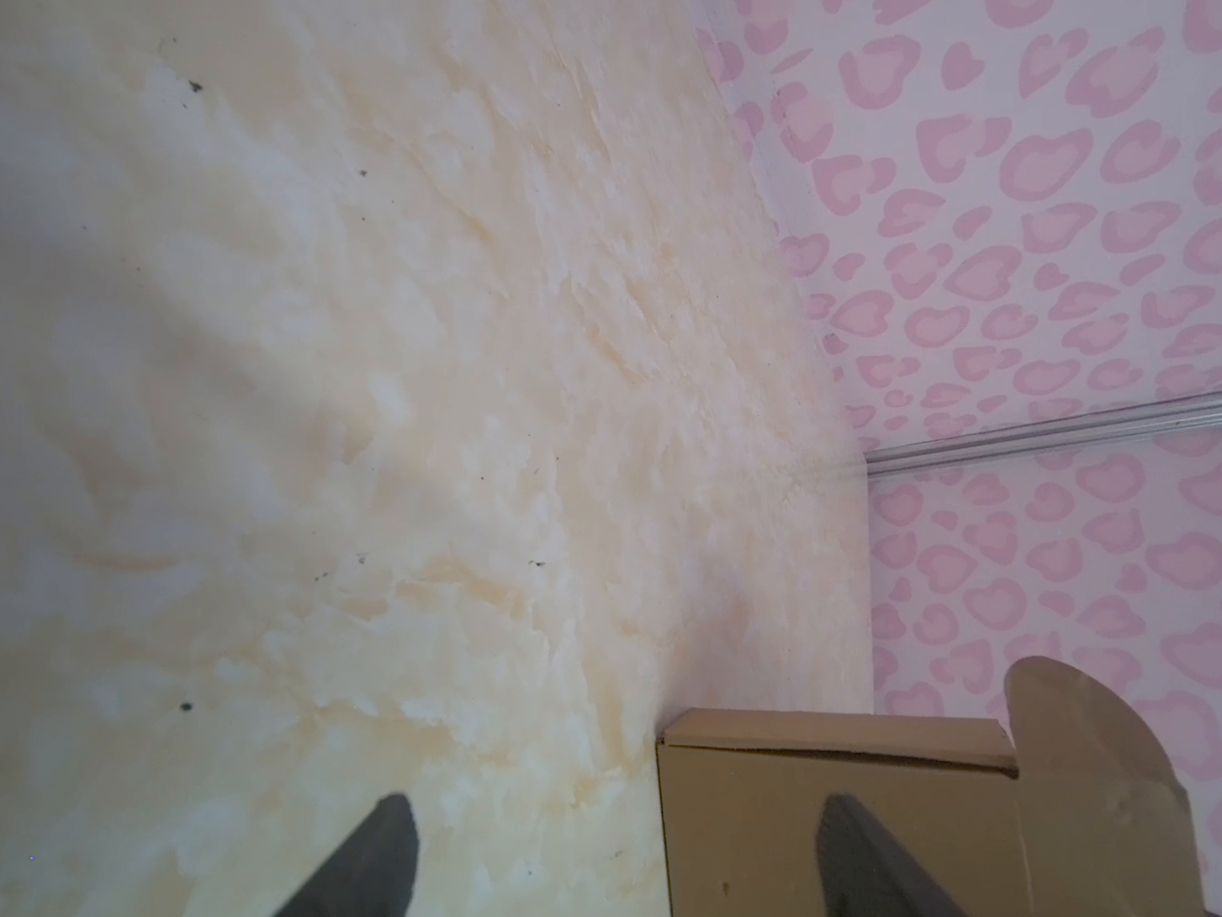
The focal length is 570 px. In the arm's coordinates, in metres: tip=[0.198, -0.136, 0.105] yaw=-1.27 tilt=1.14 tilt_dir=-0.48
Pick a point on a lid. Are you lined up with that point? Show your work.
Lid: pixel (958, 741)
Going straight down, the gripper lands at: (284, 770)
Gap right in the picture ≈ 0.204 m
Gap up in the picture ≈ -0.008 m, ignoring height (the point only appears above the landing spot because of the viewpoint)
Picture right, in the arm's axes = (cos(yaw), sin(yaw)) = (cos(-1.27), sin(-1.27)) = (0.296, -0.955)
Picture up, in the arm's axes = (-sin(yaw), cos(yaw)) = (0.955, 0.296)
Move = gap right × picture right + gap up × picture up = 0.204 × (0.296, -0.955) + (-0.008) × (0.955, 0.296) = (0.053, -0.197) m
Goal = tip + move = (0.198, -0.136) + (0.053, -0.197) = (0.251, -0.333) m
Length of the move = √(0.053² + (-0.197)²) = 0.204 m
Lined up (within 0.02 m)? 0.204 ≥ 0.02, so no
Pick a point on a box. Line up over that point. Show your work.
Box: pixel (1048, 829)
Going straight down, the gripper lands at: (284, 770)
Gap right in the picture ≈ 0.197 m
Gap up in the picture ≈ -0.035 m
Picture right, in the arm's axes = (cos(yaw), sin(yaw)) = (cos(-1.27), sin(-1.27)) = (0.296, -0.955)
Picture up, in the arm's axes = (-sin(yaw), cos(yaw)) = (0.955, 0.296)
Move = gap right × picture right + gap up × picture up = 0.197 × (0.296, -0.955) + (-0.035) × (0.955, 0.296) = (0.025, -0.198) m
Goal = tip + move = (0.198, -0.136) + (0.025, -0.198) = (0.223, -0.334) m
Length of the move = √(0.025² + (-0.198)²) = 0.200 m
Lined up before moving (within 0.02 m)? 0.200 ≥ 0.02, so no
